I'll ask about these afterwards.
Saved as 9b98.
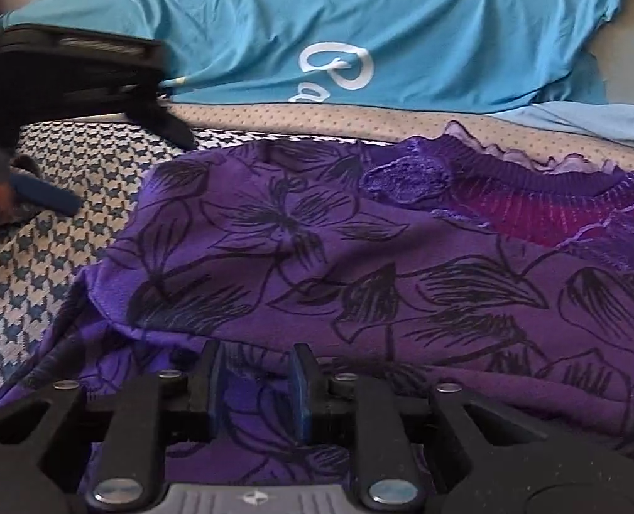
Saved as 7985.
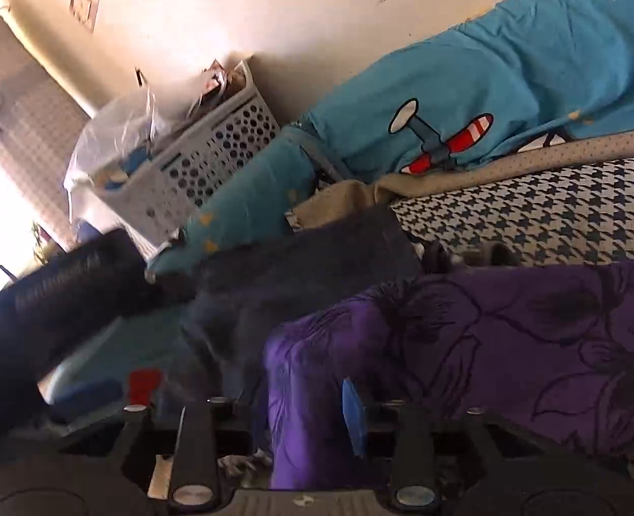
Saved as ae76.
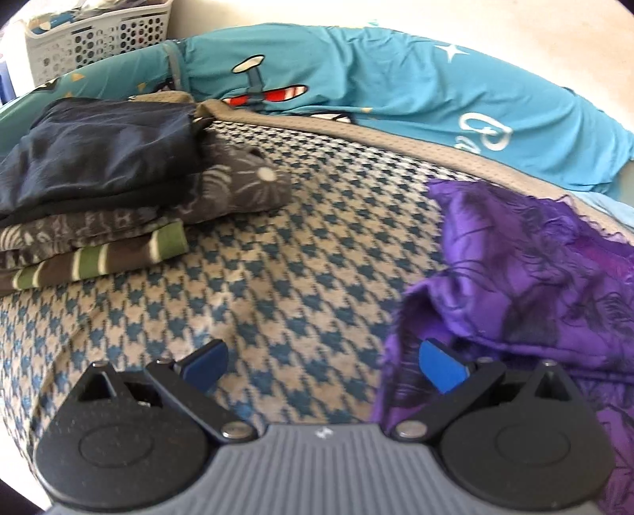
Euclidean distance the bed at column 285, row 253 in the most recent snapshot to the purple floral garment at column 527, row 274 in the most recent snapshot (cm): 17.5
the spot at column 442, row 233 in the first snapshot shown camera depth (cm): 24.8
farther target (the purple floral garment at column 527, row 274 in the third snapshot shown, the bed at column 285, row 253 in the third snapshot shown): bed
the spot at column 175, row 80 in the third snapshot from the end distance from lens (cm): 47.3
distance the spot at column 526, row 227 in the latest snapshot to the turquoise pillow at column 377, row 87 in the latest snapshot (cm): 30.3
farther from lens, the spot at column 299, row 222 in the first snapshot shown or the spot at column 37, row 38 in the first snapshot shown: spot at column 299, row 222 in the first snapshot shown
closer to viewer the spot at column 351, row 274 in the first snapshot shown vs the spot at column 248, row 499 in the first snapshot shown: spot at column 248, row 499 in the first snapshot shown
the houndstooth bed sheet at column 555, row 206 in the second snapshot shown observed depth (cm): 29.7
